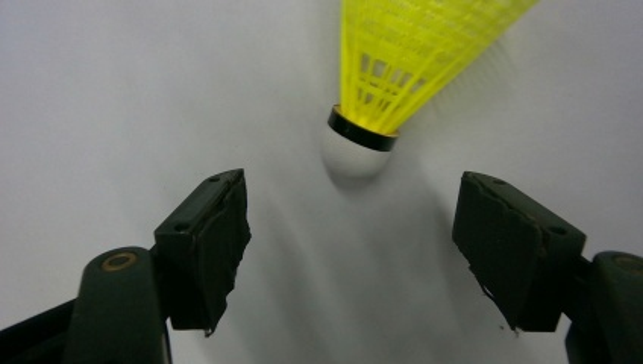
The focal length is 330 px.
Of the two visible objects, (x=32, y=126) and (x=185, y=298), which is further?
(x=32, y=126)

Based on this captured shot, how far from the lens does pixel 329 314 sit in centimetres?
15.1

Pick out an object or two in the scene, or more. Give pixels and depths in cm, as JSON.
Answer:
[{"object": "yellow shuttlecock", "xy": [402, 61], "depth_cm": 10.1}]

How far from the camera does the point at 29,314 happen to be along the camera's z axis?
7.65 inches

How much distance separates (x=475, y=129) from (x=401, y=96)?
4.3cm

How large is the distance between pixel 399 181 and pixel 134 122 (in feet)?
0.45

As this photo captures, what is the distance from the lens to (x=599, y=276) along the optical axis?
0.06 m

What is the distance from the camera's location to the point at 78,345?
4.7 cm

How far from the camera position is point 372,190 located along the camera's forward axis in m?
0.14

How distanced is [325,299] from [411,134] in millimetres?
83

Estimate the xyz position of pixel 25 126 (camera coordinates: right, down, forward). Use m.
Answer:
(-0.169, -0.032, 0.186)

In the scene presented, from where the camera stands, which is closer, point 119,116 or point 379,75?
point 379,75

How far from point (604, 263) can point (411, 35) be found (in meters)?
0.07

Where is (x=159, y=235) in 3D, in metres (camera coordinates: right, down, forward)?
(-0.033, 0.011, 0.068)

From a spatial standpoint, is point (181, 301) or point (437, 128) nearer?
point (181, 301)

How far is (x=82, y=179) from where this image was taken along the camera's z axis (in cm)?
17.9

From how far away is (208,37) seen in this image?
155mm

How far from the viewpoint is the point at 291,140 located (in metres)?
0.15
